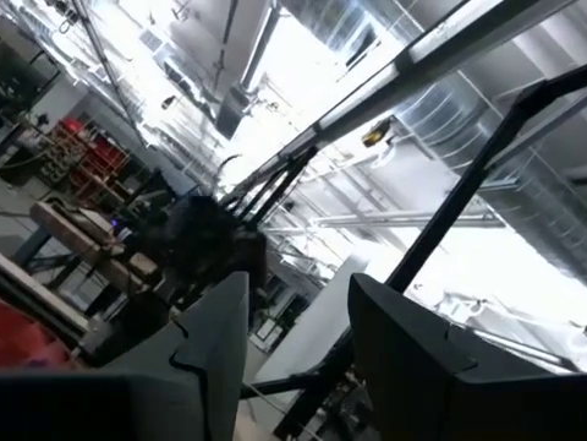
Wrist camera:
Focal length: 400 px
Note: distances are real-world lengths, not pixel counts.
| d(the spot at (9, 195), the spot at (586, 338)) | 599 centimeters |
| the spot at (6, 107) z-depth | 459 centimeters |
| the spot at (482, 110) vs the spot at (9, 195) farther | the spot at (9, 195) |
| 3D distance between the spot at (395, 189) and the spot at (6, 107) | 473 centimeters |
| depth order the spot at (586, 338) vs the spot at (105, 70) - farther | the spot at (105, 70) |
| the spot at (395, 189) camera distance | 442 centimeters |
